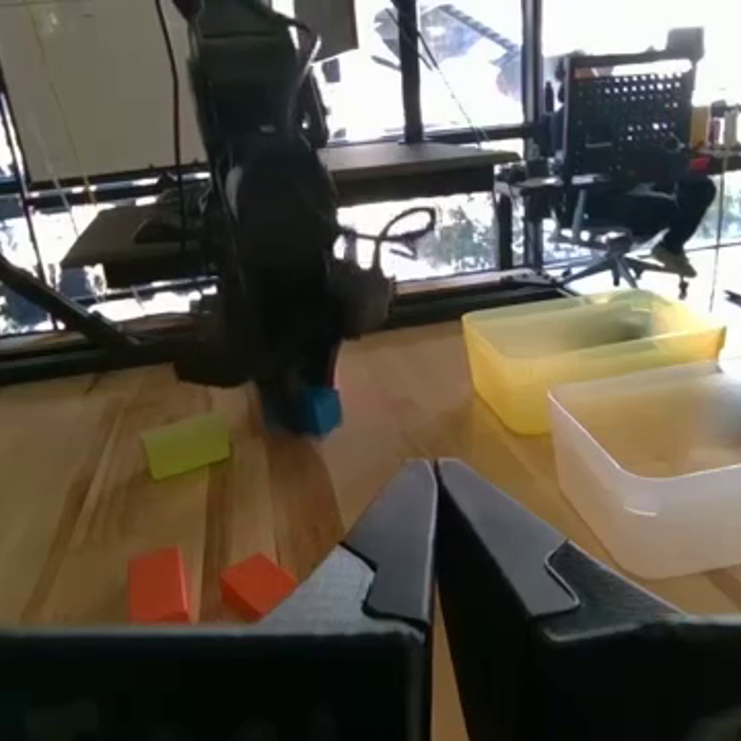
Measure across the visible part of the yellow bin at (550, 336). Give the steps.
Real size ~ 19.7 cm
Edges: (472, 378), (722, 339)
Apparent size = sqrt((722 - 472)**2 + (378 - 339)**2) = 253 px
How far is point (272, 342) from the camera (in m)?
0.451
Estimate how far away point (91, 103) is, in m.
2.946
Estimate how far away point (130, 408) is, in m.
0.625
